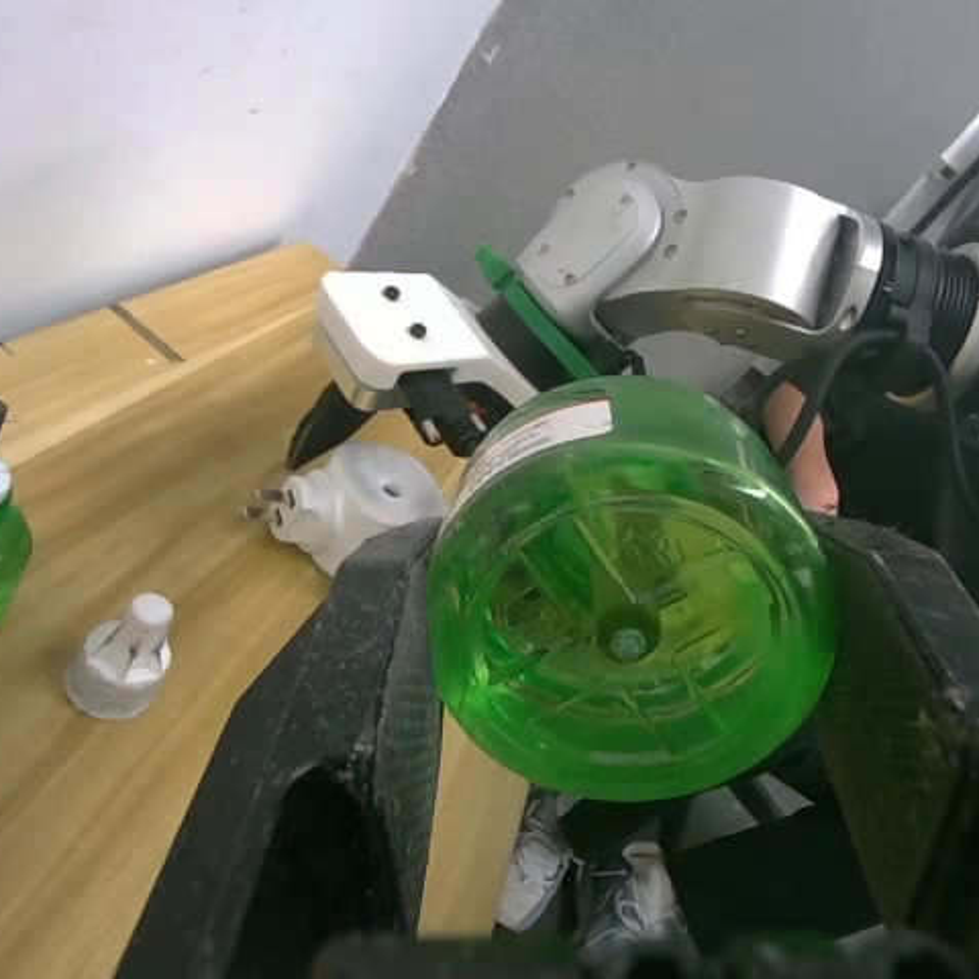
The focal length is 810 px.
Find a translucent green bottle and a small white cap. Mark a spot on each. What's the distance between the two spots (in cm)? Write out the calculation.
Translucent green bottle: pixel (631, 602), depth ≈ 8.6 cm
Small white cap: pixel (119, 667), depth ≈ 23.9 cm
Gap across the image ≈ 14.3 cm
Depth gap = 23.9 − 8.6 = 15.3 cm
Distance = √(gap across the image² + depth gap²) = √(14.3² + 15.3²) = 20.9 cm
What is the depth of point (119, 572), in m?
0.286
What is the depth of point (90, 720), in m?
0.241
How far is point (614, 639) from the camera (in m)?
0.088
